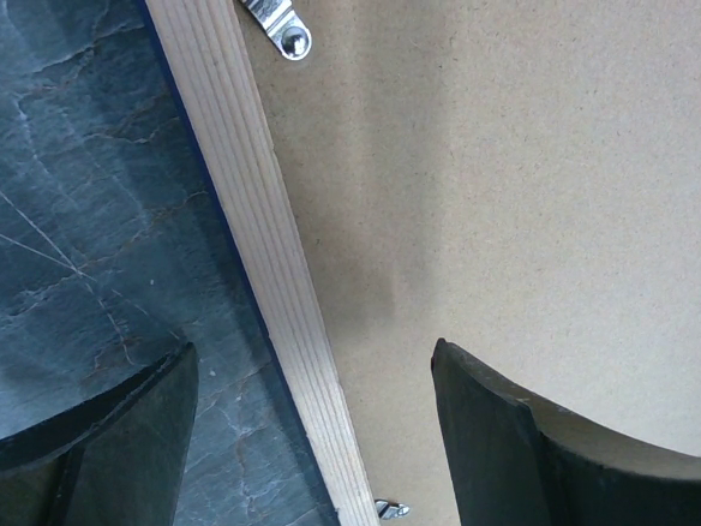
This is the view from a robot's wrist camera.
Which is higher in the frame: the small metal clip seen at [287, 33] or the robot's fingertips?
The small metal clip seen at [287, 33]

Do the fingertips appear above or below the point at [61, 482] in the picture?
Above

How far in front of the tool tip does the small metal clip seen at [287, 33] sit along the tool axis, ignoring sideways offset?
About 30 millimetres

